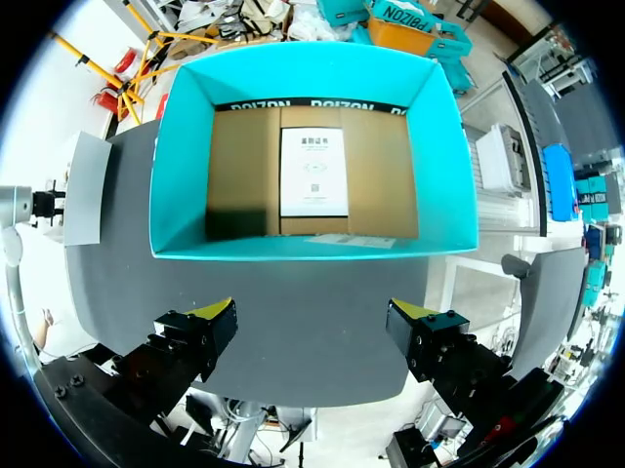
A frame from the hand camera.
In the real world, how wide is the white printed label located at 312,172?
11.3 cm

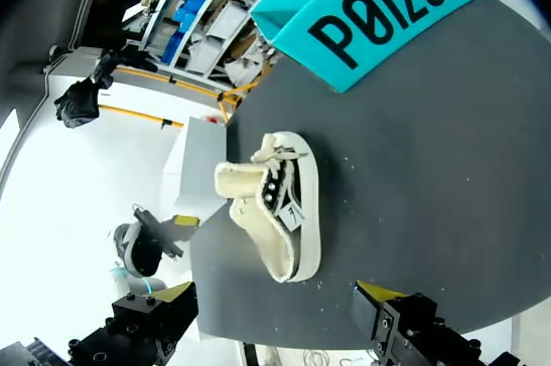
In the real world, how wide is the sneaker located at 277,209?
13.4 cm

